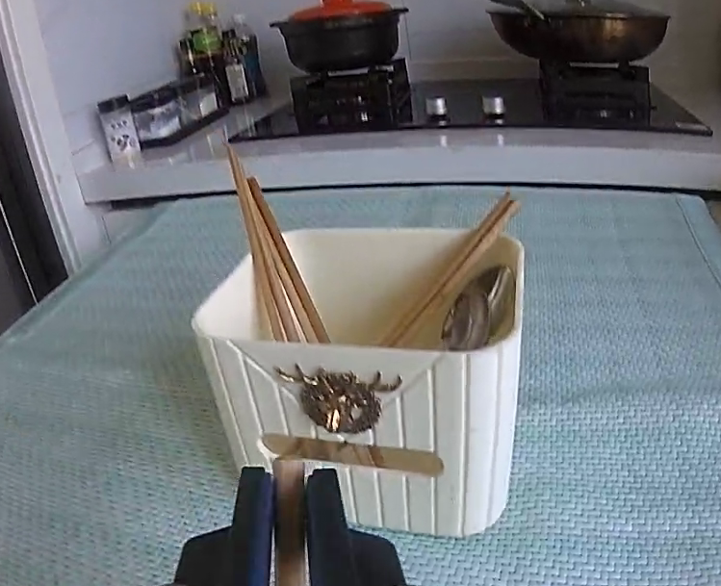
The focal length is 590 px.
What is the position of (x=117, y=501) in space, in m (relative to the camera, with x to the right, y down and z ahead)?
(-0.156, 0.136, 0.346)

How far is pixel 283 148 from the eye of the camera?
83.1cm

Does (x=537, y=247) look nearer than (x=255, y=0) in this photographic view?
Yes

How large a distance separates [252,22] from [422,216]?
84.8 centimetres

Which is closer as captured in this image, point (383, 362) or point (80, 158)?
point (383, 362)

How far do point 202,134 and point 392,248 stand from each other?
2.506ft

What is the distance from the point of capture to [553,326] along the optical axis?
18.64 inches

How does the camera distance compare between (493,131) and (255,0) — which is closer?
(493,131)

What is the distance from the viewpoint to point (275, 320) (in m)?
0.34

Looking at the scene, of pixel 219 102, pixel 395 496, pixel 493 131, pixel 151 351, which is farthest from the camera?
pixel 219 102

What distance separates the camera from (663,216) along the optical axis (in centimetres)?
63.0

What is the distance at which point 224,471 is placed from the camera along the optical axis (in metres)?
0.37

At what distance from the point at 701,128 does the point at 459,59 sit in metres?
0.62

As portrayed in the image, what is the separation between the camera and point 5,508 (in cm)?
34.0

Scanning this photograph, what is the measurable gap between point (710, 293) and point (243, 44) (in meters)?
1.09

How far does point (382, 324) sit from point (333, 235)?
0.07m

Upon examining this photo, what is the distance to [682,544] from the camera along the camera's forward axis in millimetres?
273

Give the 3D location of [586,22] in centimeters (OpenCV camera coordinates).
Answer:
(34.6, -40.2, 77.3)

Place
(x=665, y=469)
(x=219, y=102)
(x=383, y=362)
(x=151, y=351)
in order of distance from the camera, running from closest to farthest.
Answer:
1. (x=383, y=362)
2. (x=665, y=469)
3. (x=151, y=351)
4. (x=219, y=102)

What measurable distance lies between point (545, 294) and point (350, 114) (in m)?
0.58

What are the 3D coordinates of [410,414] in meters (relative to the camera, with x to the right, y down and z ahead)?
(0.023, 0.054, 0.264)

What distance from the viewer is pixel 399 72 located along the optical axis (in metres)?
1.05

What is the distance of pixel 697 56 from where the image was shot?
3.469 ft
